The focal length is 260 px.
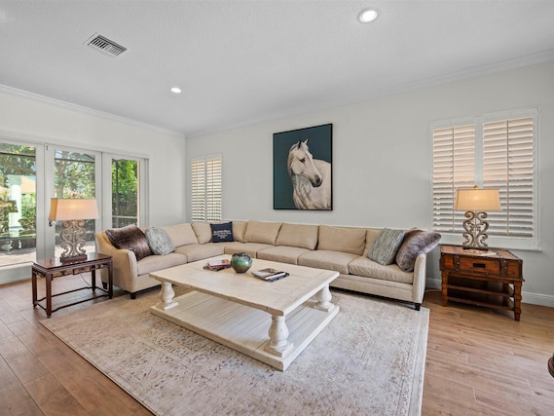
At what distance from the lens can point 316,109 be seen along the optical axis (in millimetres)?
4364

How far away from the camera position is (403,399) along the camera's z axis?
5.11ft

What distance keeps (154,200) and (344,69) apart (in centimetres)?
447

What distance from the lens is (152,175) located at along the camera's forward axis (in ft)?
18.0

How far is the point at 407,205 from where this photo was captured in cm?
364

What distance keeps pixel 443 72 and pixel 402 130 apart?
2.58 feet

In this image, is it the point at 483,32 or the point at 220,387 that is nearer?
the point at 220,387

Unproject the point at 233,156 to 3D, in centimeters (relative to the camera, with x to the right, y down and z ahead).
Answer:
(-92, -109, 541)

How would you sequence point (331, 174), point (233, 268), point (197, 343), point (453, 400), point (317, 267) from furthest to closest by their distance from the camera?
point (331, 174)
point (317, 267)
point (233, 268)
point (197, 343)
point (453, 400)

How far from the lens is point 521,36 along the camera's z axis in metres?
2.57

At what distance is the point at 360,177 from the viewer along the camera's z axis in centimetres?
400

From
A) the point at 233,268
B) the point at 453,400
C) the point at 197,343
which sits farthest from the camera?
the point at 233,268

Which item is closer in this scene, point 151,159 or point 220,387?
point 220,387

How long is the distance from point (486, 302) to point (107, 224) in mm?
5867

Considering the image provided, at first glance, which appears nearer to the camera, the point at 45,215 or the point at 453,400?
the point at 453,400

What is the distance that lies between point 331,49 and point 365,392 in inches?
120

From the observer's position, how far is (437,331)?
7.87 ft

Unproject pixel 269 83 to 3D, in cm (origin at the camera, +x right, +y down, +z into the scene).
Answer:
(-11, -171, 354)

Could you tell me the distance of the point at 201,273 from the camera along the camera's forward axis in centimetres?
267

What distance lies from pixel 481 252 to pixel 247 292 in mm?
2591

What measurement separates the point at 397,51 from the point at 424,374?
3.01 meters

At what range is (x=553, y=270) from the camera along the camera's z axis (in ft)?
9.51

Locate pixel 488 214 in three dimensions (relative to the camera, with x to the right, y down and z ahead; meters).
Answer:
(2.57, 0.08, 3.17)
